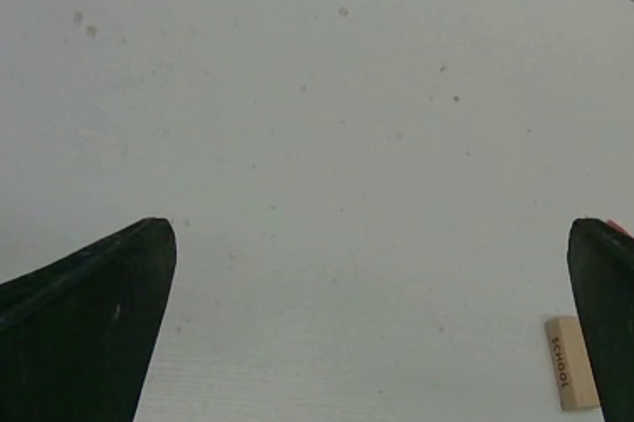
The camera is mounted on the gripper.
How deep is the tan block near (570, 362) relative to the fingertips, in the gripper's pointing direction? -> 10.6 cm
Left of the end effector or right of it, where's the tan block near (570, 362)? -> right
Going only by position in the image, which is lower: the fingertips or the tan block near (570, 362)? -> the tan block near (570, 362)
